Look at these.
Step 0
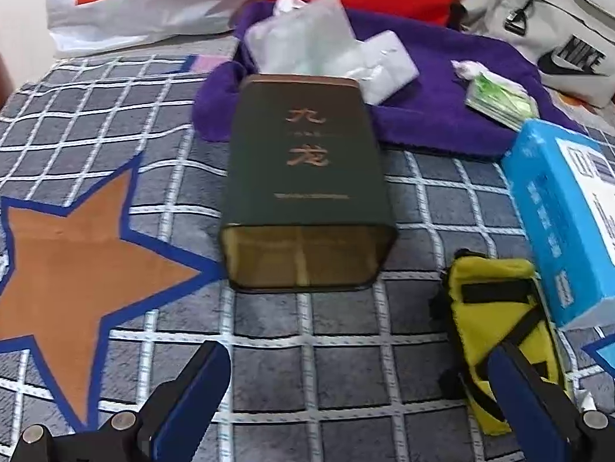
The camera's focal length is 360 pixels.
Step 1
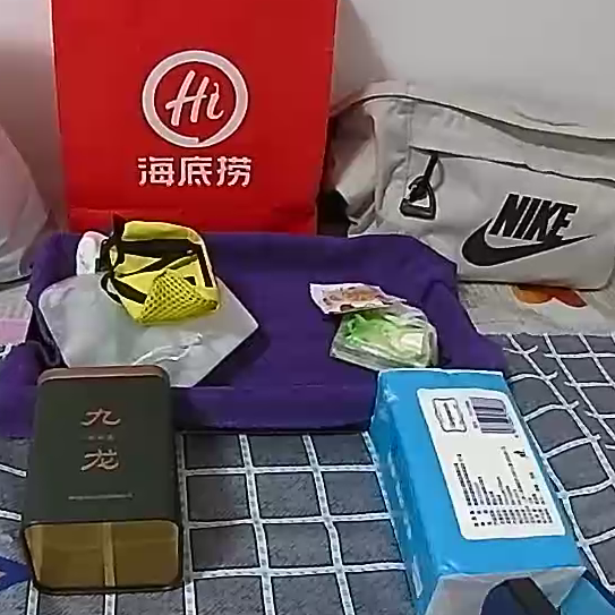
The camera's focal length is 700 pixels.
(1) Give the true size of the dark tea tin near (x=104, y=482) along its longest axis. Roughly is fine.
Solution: 130 mm
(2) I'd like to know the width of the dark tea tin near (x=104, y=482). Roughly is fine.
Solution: 78 mm
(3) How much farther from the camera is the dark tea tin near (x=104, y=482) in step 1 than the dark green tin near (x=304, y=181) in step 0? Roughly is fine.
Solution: 189 mm
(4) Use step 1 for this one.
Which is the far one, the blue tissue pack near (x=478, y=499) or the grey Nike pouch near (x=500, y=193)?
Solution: the grey Nike pouch
